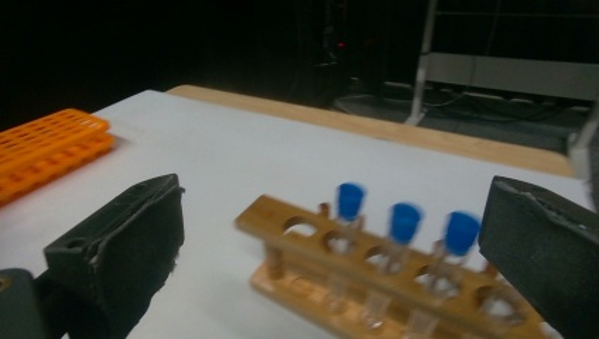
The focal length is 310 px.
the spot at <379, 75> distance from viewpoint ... 1746 millimetres.
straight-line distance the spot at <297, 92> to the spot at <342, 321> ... 1570 millimetres.
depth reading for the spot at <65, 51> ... 1091 millimetres.
